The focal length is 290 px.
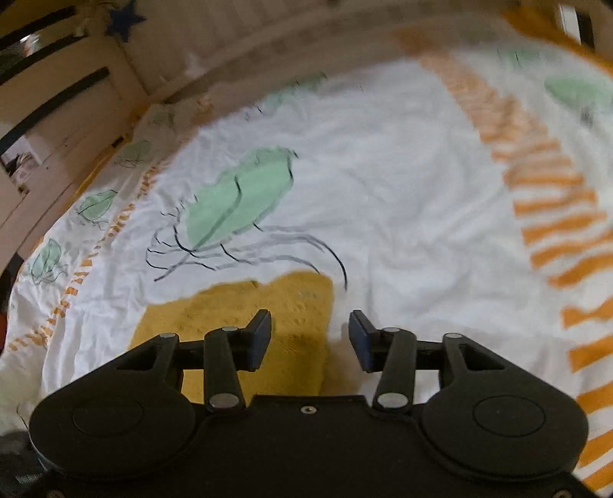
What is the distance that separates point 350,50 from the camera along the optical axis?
78.6 cm

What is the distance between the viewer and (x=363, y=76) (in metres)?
0.594

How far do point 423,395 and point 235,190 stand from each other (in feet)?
1.295

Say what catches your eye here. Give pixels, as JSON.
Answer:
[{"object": "garment", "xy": [245, 310]}]

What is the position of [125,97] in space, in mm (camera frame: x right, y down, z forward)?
(-938, -784, 1070)

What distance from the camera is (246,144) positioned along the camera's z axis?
583 millimetres

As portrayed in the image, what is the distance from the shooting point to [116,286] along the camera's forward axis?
392 mm

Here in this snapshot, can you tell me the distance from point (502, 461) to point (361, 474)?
0.088 feet

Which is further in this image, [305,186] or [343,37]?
[343,37]

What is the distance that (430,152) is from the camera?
0.294 metres

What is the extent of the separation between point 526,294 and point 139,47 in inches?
66.79

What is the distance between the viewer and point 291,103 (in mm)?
648

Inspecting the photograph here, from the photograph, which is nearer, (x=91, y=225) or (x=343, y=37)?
(x=91, y=225)

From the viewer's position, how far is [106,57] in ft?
2.984

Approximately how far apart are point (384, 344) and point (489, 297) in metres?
0.113

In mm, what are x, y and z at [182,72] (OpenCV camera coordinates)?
(-617, -873, 1086)

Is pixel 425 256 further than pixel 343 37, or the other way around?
pixel 343 37

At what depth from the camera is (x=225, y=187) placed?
445 mm
